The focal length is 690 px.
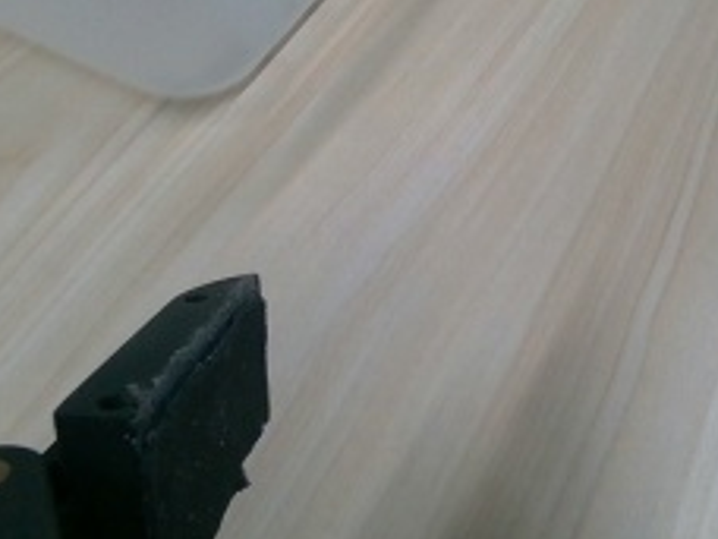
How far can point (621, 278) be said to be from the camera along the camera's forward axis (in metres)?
0.165

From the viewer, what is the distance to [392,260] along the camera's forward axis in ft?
0.557

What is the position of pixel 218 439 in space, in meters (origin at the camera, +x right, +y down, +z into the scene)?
(-0.016, 0.020, 0.083)

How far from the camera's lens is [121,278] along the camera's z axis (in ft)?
0.556

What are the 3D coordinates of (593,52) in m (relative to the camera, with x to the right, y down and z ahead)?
(0.073, -0.067, 0.204)

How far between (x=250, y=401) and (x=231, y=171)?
10.3 centimetres

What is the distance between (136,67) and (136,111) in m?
0.019

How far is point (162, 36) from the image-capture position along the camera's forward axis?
0.535ft

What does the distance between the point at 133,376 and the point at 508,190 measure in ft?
0.415

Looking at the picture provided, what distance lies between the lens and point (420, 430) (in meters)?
0.149

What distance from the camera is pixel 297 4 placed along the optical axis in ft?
0.647

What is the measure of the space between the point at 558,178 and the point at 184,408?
134mm

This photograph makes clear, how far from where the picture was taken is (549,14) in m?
0.212

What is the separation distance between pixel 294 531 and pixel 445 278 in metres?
0.066

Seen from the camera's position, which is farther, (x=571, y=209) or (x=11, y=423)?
(x=571, y=209)

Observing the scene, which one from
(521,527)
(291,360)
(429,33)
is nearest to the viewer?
(521,527)

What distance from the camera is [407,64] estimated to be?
7.95 inches

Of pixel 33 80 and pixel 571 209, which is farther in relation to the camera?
pixel 33 80

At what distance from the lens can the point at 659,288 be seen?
16.3 centimetres

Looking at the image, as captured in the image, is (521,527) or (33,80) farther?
(33,80)

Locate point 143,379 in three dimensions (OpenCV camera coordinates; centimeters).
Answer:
(-2.1, 1.1, 7.3)

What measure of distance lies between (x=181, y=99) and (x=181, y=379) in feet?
0.453

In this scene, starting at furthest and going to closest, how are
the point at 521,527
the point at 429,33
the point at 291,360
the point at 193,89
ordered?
1. the point at 429,33
2. the point at 193,89
3. the point at 291,360
4. the point at 521,527
